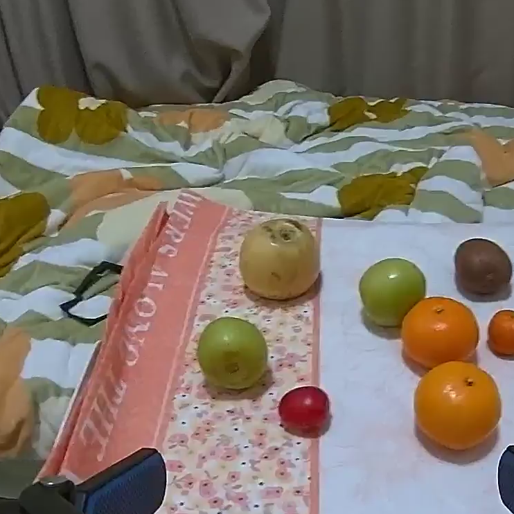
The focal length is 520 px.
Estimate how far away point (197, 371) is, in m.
0.394
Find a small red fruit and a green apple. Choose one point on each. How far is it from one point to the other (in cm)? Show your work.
Small red fruit: at (303, 409), depth ~ 34.2 cm
Green apple: at (231, 351), depth ~ 35.3 cm
Offset across the image ~ 6.3 cm
Depth offset = 35.3 - 34.2 = 1.1 cm
Straight-line distance = sqrt(offset across the image**2 + depth offset**2) = sqrt(6.3**2 + 1.1**2) = 6.4 cm
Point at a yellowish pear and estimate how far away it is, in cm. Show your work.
Position in the image: (280, 258)
Opposite edges: (279, 217), (279, 300)
Apparent size = 300 - 217 = 83 px
True size ~ 7.3 cm
Distance = focal length * true size / apparent size = 520 * 7.3 / 83 = 45.7 cm
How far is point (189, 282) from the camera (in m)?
0.478
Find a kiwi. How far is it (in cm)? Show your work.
Position in the image: (482, 266)
Opposite edges: (483, 238), (483, 300)
Apparent size = 300 - 238 = 62 px
True size ~ 5.5 cm
Distance = focal length * true size / apparent size = 520 * 5.5 / 62 = 46.1 cm
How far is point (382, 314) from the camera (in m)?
0.405
